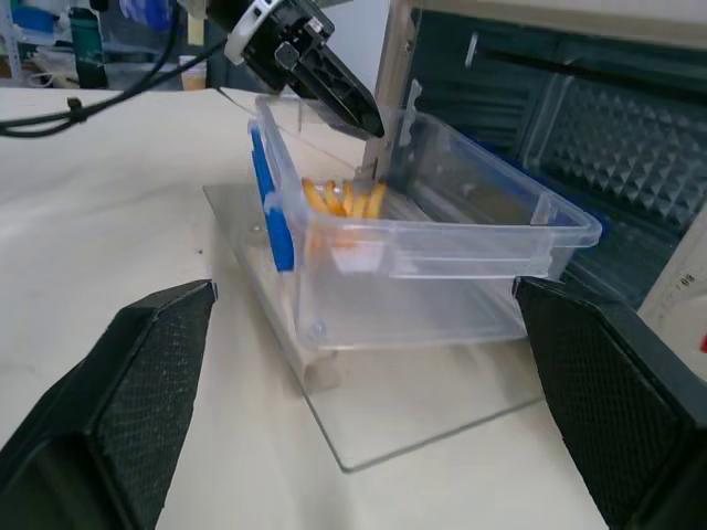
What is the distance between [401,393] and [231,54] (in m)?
0.222

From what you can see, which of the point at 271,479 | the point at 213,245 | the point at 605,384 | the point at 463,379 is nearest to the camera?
the point at 605,384

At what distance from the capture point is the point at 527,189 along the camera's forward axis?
297 mm

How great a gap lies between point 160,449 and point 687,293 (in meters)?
0.204

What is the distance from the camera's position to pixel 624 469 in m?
0.064

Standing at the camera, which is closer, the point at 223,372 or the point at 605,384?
the point at 605,384

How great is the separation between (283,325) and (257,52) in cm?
16.5

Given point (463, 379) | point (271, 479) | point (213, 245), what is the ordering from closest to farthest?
point (271, 479) → point (463, 379) → point (213, 245)

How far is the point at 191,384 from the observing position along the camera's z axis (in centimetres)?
8.5

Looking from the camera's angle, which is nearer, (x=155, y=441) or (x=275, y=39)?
(x=155, y=441)

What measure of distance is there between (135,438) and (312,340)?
14.2 centimetres

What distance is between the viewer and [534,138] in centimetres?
37.9

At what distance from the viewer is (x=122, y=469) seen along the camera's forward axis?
0.059 m

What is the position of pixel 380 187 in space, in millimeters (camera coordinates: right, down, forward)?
(29, -66, 379)

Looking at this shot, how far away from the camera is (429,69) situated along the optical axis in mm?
355

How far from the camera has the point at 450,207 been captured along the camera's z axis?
336mm

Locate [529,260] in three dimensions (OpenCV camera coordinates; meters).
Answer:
(0.080, -0.002, 0.191)

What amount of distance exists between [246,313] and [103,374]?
194 mm

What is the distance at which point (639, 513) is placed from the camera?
62 millimetres

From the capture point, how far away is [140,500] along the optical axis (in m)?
0.064

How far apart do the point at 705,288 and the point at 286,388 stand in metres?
0.185

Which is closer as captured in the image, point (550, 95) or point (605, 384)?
point (605, 384)

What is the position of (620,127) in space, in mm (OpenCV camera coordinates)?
(215, -107, 339)
